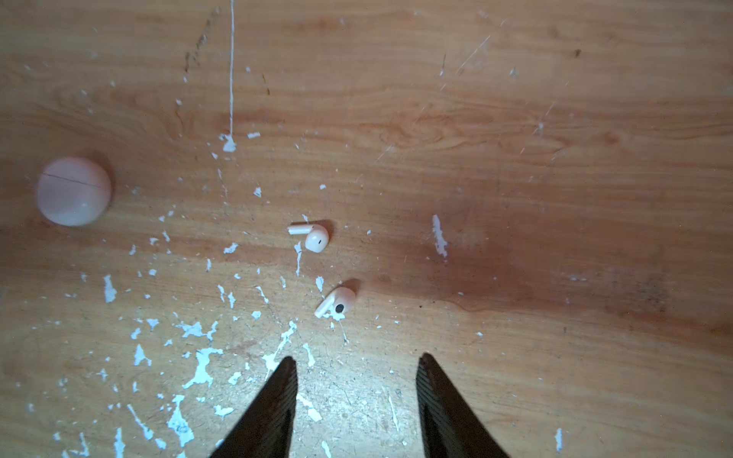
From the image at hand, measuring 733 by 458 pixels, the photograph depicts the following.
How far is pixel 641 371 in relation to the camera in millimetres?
165

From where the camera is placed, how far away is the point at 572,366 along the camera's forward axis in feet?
0.554

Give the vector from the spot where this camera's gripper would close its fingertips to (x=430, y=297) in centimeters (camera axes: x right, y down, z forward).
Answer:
(5.0, -0.2, 8.6)

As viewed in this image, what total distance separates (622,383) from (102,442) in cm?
36.5

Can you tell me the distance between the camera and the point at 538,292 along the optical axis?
17.5 cm

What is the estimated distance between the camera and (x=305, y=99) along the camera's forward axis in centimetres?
20.5

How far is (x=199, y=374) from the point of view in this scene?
0.618 feet

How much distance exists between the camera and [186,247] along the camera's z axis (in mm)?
200

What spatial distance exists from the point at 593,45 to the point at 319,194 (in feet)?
0.751

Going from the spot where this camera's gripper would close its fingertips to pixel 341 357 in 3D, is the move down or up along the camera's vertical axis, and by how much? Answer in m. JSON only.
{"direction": "down", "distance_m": 0.038}

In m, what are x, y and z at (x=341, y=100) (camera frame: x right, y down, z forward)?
(-0.014, -0.090, 0.202)

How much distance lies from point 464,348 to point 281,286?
135 millimetres

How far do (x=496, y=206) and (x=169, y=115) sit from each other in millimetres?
268

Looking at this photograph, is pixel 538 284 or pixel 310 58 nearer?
pixel 538 284

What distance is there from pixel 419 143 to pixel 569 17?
0.145 metres

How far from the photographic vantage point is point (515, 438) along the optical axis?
167mm

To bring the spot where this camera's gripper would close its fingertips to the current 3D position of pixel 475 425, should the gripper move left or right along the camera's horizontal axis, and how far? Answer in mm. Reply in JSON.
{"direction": "right", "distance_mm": 28}

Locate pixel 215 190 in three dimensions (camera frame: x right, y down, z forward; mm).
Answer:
(-113, -24, 203)

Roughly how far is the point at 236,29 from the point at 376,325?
250mm

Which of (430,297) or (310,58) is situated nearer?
(430,297)

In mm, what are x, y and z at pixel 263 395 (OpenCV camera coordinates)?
(-28, 47, 74)

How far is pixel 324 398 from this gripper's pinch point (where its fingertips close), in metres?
0.108

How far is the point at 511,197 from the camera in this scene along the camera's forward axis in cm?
18.4

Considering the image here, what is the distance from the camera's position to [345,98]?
0.202 meters
